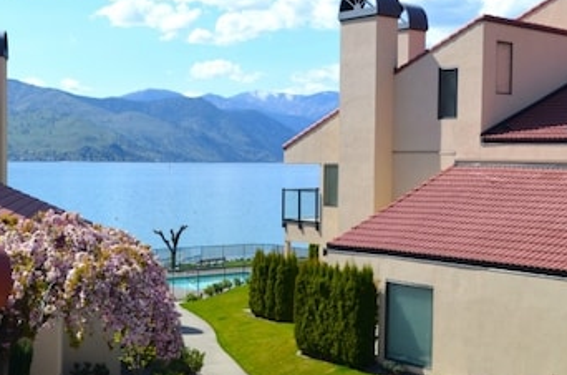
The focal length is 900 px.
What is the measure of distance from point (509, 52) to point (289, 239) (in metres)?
12.6

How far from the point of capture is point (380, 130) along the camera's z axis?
105 ft

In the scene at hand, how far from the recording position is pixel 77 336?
17995 mm

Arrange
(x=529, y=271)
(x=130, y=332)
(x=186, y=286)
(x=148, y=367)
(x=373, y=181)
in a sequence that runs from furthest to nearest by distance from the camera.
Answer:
(x=186, y=286), (x=373, y=181), (x=148, y=367), (x=529, y=271), (x=130, y=332)

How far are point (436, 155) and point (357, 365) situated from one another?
8.51m

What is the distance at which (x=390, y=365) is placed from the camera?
83.5ft

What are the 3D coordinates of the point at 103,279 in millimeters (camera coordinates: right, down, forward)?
(-3647, 1868, 18060)

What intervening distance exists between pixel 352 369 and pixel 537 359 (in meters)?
5.63

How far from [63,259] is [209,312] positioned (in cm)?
2119

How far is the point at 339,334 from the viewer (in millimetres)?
26038

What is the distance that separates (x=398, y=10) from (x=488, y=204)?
915 cm

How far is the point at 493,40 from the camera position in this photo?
95.8 feet

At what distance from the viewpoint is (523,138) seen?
2784 centimetres

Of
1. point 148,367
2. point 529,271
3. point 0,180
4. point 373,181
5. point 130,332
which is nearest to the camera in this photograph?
point 130,332

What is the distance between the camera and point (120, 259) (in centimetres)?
1840

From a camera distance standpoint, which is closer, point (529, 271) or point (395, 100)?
point (529, 271)

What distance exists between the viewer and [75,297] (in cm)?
1775

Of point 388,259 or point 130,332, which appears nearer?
point 130,332

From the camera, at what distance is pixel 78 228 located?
19076 millimetres

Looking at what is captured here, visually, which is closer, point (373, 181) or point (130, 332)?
point (130, 332)

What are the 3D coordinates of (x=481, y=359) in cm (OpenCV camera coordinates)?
(497, 432, 2311)

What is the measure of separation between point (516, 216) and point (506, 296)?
301cm

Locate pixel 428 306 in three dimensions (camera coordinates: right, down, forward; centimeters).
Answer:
(392, 322, 2481)
